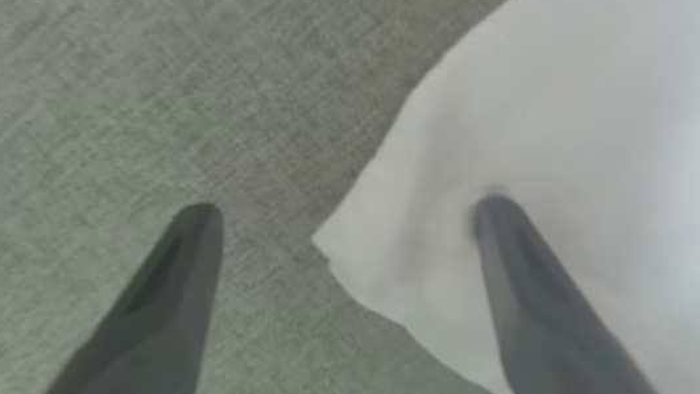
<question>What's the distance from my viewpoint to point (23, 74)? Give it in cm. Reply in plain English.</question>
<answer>From the lens, point (23, 74) is about 10.7 centimetres away.</answer>
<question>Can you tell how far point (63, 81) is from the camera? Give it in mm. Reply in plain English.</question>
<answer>In camera coordinates, point (63, 81) has a depth of 107 millimetres.</answer>
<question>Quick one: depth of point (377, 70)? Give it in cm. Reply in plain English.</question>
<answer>Point (377, 70) lies at roughly 10.0 centimetres from the camera.</answer>
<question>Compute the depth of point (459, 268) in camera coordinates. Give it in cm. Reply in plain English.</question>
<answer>From the viewpoint of this photo, point (459, 268) is 10.9 centimetres away.</answer>
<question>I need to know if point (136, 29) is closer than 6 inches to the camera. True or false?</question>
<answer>true</answer>
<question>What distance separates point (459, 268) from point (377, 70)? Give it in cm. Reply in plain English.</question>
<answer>The distance separating point (459, 268) and point (377, 70) is roughly 3.6 centimetres.</answer>
